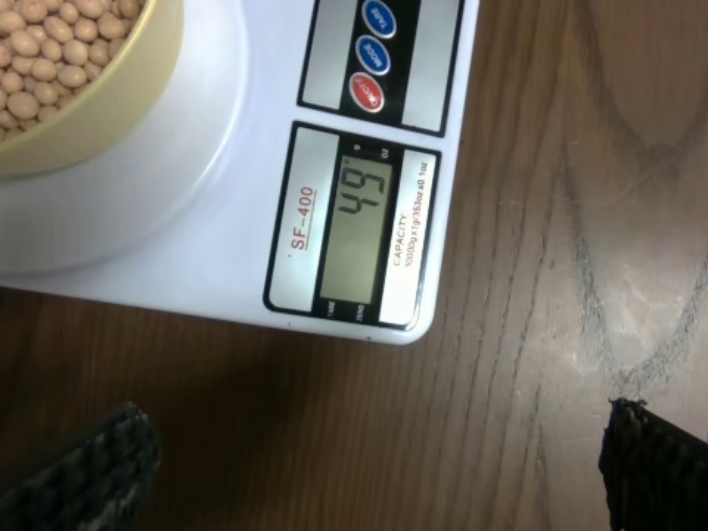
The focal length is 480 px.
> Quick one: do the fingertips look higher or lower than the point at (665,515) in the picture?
Higher
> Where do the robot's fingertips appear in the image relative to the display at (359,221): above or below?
Below
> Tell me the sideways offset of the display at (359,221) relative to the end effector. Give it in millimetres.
Left: 8 millimeters
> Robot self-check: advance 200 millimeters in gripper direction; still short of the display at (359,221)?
No
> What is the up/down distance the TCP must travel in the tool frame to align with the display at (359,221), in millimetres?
Up: 10 millimeters
